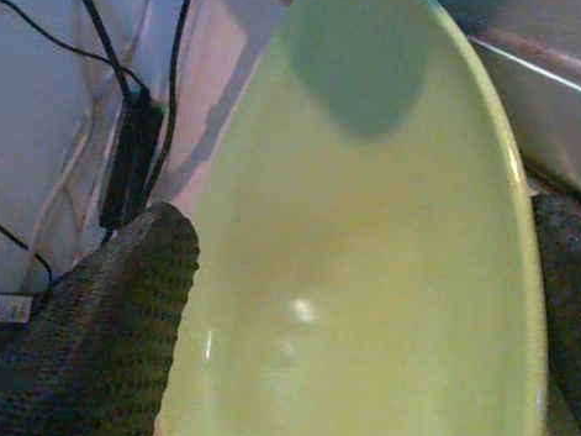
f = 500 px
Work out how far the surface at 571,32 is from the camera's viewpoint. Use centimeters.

~10.5 cm.

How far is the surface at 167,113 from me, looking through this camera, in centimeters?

~46.2 cm.

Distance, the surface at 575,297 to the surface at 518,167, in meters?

~0.022 m.

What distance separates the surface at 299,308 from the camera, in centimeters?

~17.6 cm.

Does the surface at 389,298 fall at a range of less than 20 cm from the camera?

Yes.

